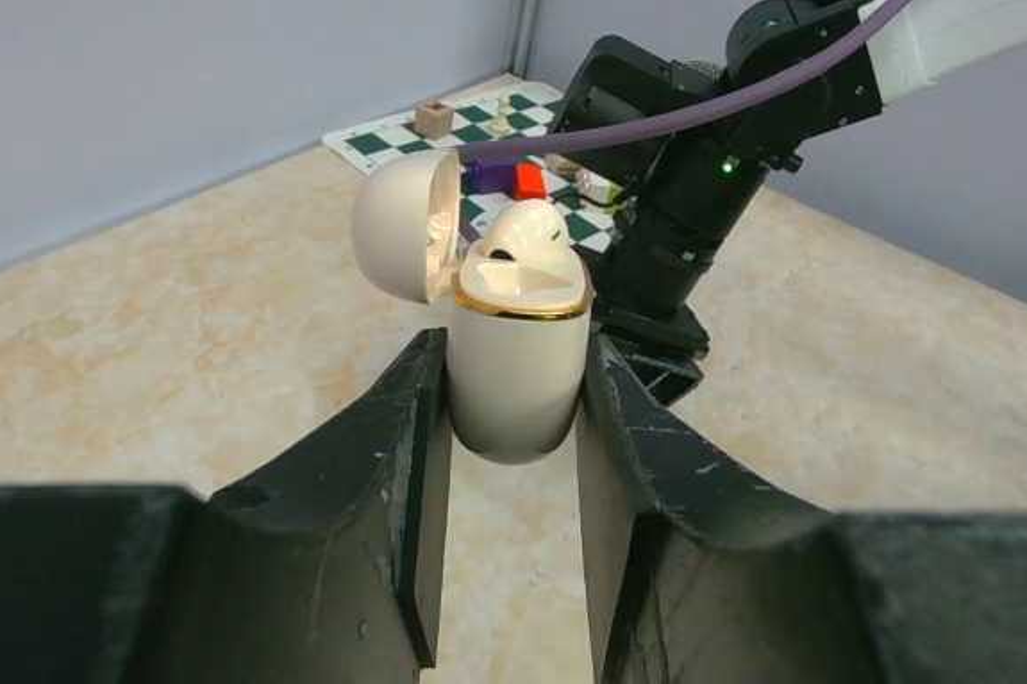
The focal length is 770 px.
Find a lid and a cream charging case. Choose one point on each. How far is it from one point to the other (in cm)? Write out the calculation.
Lid: pixel (406, 206), depth ~ 11.3 cm
Cream charging case: pixel (511, 291), depth ~ 11.4 cm
Offset across the image ~ 2.0 cm
Depth offset = 11.4 - 11.3 = 0.1 cm
Distance = sqrt(offset across the image**2 + depth offset**2) = sqrt(2.0**2 + 0.1**2) = 2.0 cm
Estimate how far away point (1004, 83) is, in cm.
74.6
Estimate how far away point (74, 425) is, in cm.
46.5
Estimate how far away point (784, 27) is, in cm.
37.9
